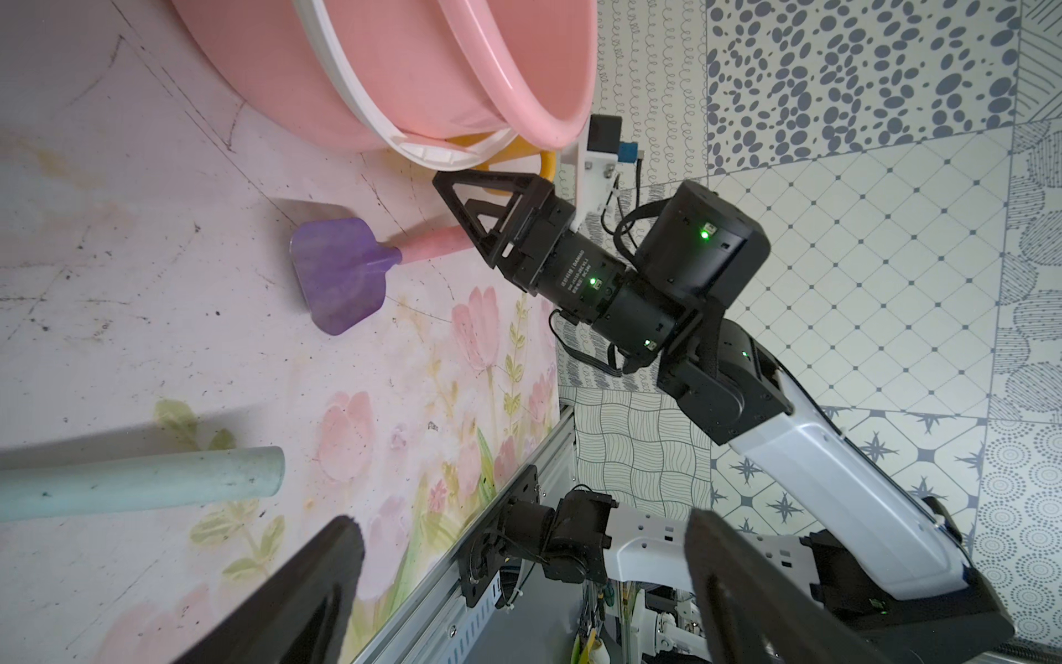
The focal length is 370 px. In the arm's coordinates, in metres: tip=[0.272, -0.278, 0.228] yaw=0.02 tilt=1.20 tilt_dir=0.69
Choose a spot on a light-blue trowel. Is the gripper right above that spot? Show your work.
Light-blue trowel: pixel (144, 482)
Where the gripper would land: (181, 465)
Error right in the picture ≈ -0.011 m
Error up in the picture ≈ -0.005 m
Picture right, in the arm's axes = (cos(yaw), sin(yaw)) = (cos(0.02), sin(0.02)) = (1.000, 0.020)
Picture up, in the arm's axes = (-sin(yaw), cos(yaw)) = (-0.020, 1.000)
Move = error right × picture right + error up × picture up = -0.011 × (1.000, 0.020) + (-0.005) × (-0.020, 1.000) = (-0.011, -0.005) m
New position = tip + move = (0.272, -0.278) + (-0.011, -0.005) = (0.261, -0.283) m
Length of the move = √((-0.011)² + (-0.005)²) = 0.012 m
Lined up (within 0.02 m)? 0.012 < 0.02, so yes
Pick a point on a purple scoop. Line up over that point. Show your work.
Purple scoop: pixel (338, 276)
Where the gripper would land: (181, 465)
Error right in the picture ≈ 0.087 m
Error up in the picture ≈ 0.109 m
Picture right, in the arm's axes = (cos(yaw), sin(yaw)) = (cos(0.02), sin(0.02)) = (1.000, 0.020)
Picture up, in the arm's axes = (-sin(yaw), cos(yaw)) = (-0.020, 1.000)
Move = error right × picture right + error up × picture up = 0.087 × (1.000, 0.020) + 0.109 × (-0.020, 1.000) = (0.085, 0.111) m
New position = tip + move = (0.272, -0.278) + (0.085, 0.111) = (0.357, -0.167) m
Length of the move = √(0.085² + 0.111²) = 0.140 m
Already lined up (within 0.02 m)? 0.140 ≥ 0.02, so no
